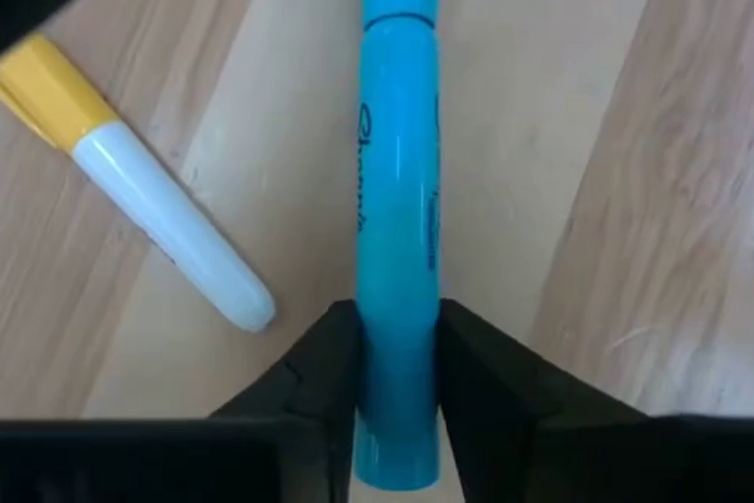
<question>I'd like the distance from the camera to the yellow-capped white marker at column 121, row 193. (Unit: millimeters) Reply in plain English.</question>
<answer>The range from the camera to the yellow-capped white marker at column 121, row 193 is 88 mm.</answer>
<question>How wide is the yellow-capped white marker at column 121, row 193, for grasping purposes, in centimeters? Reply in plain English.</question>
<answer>The yellow-capped white marker at column 121, row 193 measures 1.1 cm across.</answer>
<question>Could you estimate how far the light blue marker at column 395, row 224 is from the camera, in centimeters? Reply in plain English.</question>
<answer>Measured from the camera, the light blue marker at column 395, row 224 is 9.0 cm away.</answer>
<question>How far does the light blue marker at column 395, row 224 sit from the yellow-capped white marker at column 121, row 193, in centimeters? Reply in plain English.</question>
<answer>The direct distance between the yellow-capped white marker at column 121, row 193 and the light blue marker at column 395, row 224 works out to 5.1 cm.</answer>
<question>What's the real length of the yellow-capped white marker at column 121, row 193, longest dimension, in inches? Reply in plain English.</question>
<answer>Tip to tip, the yellow-capped white marker at column 121, row 193 measures about 2.7 in.</answer>
